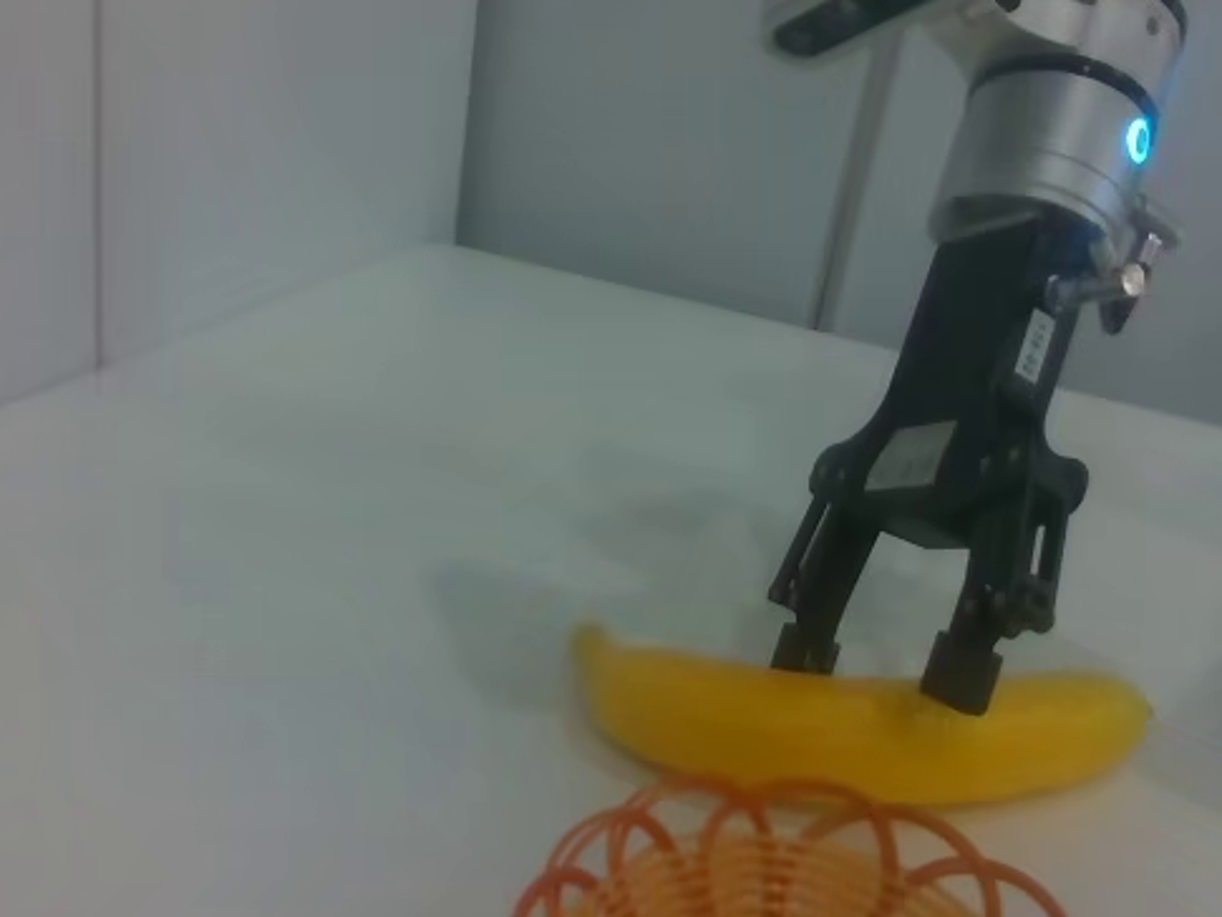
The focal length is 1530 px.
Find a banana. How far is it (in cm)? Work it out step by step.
Position in the image: (734, 721)
Edge pixels: (585, 700), (1131, 752)
Size in the image = √((1131 - 585)² + (752 - 700)²) = 548 px
True size ≈ 17.5 cm
Depth = focal length · true size / size in the image = 1530 · 17.5 / 548 = 48.9 cm
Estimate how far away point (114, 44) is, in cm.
63.3
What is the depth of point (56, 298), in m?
0.653
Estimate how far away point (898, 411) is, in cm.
46.1
